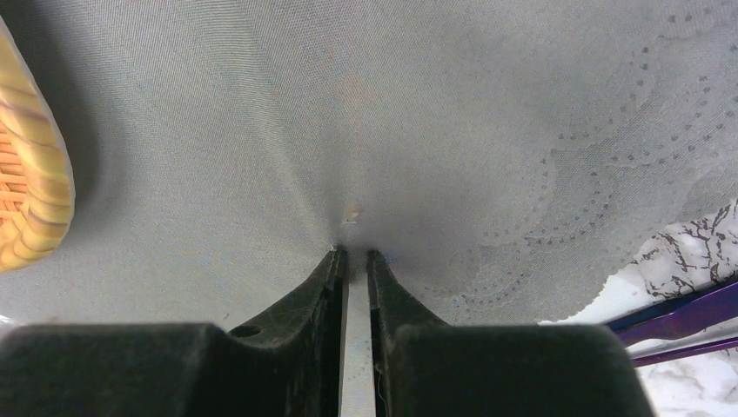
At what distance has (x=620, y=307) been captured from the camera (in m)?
0.158

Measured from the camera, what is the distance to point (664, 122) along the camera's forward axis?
0.371 ft

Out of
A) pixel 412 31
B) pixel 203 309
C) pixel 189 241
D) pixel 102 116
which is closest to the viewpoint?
pixel 412 31

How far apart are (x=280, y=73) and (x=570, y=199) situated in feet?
0.341

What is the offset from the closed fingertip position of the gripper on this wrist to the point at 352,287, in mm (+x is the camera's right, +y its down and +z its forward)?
(-3, 13, 10)

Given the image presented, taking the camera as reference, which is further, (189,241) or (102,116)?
(189,241)

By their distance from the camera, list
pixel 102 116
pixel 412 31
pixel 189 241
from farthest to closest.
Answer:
pixel 189 241
pixel 102 116
pixel 412 31

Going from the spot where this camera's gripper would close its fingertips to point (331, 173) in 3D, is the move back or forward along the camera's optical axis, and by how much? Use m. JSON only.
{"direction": "back", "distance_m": 0.019}

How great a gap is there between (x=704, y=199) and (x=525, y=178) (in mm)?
62

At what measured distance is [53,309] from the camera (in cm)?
18.1

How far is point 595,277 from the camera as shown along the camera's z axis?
14.8cm

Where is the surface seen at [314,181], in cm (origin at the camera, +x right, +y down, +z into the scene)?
(-2.0, -1.0, 13.2)

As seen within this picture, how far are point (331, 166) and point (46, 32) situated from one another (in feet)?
0.306

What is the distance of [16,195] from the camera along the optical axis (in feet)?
0.424

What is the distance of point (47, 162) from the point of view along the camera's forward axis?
0.385 ft

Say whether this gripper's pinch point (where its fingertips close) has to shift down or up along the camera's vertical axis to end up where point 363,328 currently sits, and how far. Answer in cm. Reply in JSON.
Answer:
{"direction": "down", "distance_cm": 3.6}

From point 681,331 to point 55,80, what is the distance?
251mm

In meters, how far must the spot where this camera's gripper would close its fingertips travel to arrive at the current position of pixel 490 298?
0.058

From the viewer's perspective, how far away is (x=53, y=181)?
121mm

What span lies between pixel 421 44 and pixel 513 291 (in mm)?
103

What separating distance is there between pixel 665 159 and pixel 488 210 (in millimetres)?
57

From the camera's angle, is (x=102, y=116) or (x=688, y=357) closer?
(x=102, y=116)

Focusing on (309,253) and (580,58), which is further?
(309,253)

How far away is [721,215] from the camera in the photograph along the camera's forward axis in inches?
5.09

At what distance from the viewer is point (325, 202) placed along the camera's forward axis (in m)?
0.137

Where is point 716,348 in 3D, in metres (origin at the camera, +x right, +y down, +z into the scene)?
(0.150, 0.060, 0.162)

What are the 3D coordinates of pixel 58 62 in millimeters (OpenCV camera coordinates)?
(-97, -46, 116)
